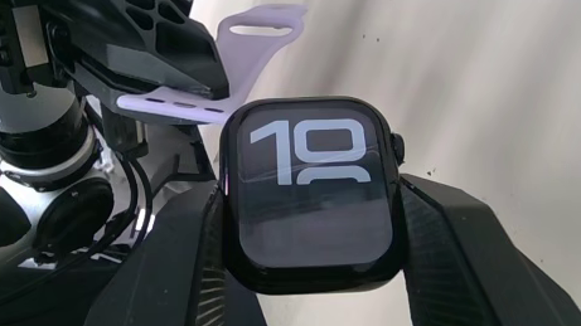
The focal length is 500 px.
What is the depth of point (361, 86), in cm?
23.6
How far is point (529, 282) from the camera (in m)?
0.063
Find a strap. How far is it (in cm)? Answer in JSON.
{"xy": [233, 68], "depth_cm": 12.8}
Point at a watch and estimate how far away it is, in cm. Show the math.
Position in the image: (313, 186)
Edges: (308, 99), (317, 292)
Apparent size = √((317 − 308)² + (292 − 99)²) = 193 px
Physical size ≈ 4.0 cm
Depth = focal length × physical size ÷ apparent size = 500 × 4.0 ÷ 193 = 10.4 cm
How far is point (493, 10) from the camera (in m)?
0.165
